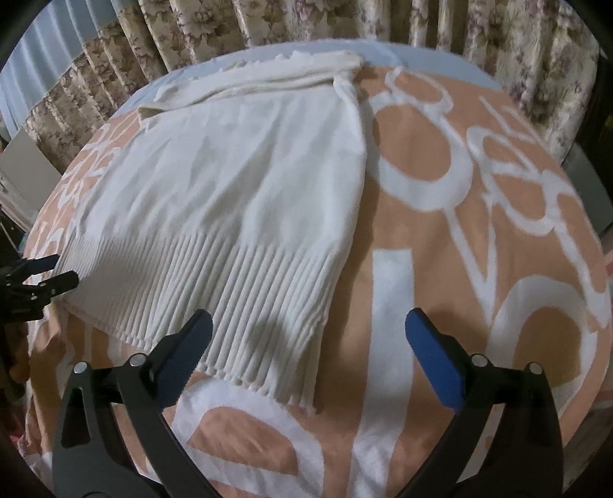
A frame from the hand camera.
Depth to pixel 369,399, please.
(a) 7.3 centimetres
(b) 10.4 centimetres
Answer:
(b) 10.4 centimetres
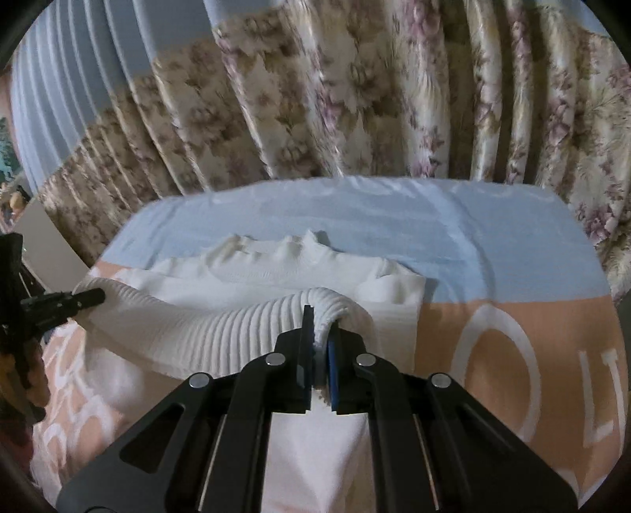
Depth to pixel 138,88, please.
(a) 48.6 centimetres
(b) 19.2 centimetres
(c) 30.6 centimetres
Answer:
(a) 48.6 centimetres
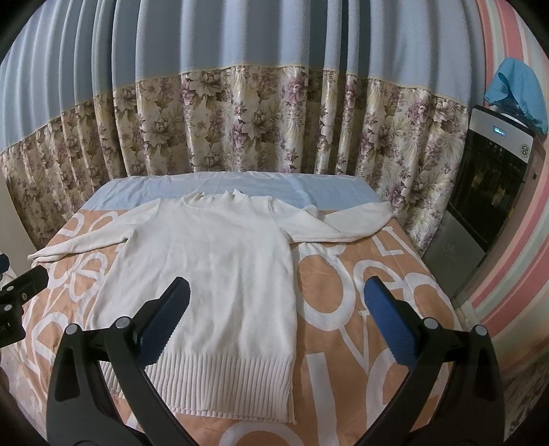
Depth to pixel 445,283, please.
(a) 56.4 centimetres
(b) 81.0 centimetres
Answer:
(b) 81.0 centimetres
